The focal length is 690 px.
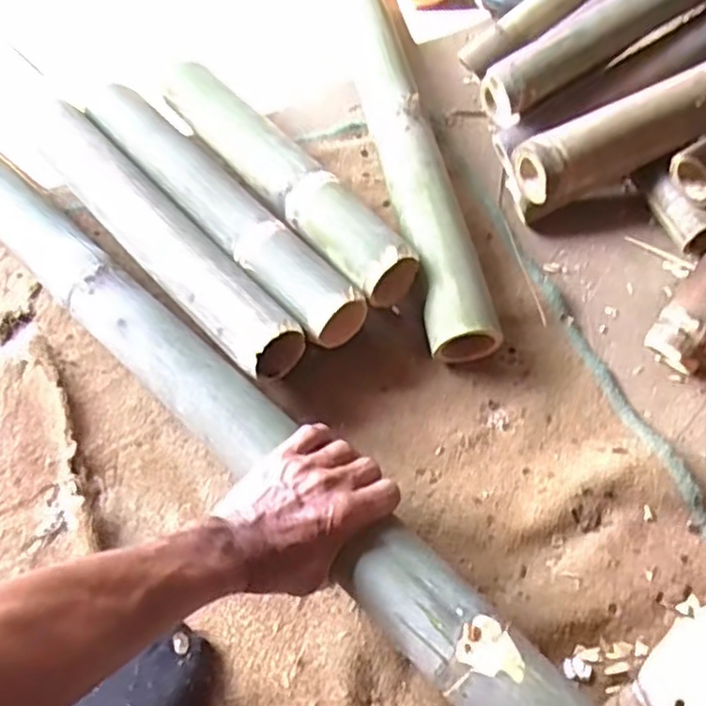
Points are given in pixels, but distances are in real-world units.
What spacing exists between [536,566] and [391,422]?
0.179m

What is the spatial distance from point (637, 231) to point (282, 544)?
52.7 centimetres

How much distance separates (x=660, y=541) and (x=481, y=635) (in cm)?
21.5

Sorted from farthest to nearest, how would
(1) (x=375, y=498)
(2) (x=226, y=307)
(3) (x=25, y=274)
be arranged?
(3) (x=25, y=274)
(2) (x=226, y=307)
(1) (x=375, y=498)

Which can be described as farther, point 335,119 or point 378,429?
point 335,119

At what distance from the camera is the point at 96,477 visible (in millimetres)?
633

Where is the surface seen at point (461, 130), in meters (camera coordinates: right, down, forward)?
(0.132, -0.271, 0.839)

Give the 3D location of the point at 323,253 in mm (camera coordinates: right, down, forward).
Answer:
(-29, -98, 676)

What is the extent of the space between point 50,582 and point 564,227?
2.037 feet

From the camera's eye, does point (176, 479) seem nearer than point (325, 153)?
Yes

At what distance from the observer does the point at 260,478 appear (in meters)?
0.516

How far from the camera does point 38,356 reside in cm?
68.8

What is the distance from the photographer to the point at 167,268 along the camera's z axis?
2.122 ft

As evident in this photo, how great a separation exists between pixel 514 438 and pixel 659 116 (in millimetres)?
312

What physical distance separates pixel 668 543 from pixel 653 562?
0.082 ft

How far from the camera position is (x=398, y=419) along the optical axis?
2.151ft

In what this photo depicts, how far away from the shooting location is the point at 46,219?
0.699 metres

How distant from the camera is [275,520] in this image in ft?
1.606

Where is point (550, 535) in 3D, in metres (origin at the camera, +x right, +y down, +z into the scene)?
(0.171, 0.158, 0.599)

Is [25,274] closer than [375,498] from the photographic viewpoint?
No

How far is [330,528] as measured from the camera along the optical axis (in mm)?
490

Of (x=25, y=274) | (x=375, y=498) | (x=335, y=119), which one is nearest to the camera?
(x=375, y=498)

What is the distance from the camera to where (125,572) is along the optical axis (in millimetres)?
390
